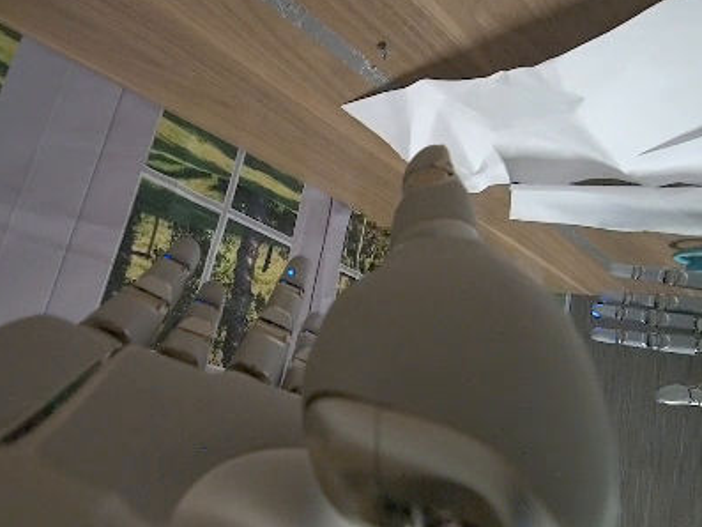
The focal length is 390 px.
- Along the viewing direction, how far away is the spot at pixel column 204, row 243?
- ~50.8 cm
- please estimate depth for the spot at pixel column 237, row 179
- ~54.6 cm
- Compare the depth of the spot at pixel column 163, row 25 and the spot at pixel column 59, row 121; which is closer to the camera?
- the spot at pixel column 163, row 25
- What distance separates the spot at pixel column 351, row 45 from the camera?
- ~32.4 cm
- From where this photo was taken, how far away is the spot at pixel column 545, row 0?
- ~26.5 cm
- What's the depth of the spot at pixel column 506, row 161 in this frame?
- ~43.7 cm
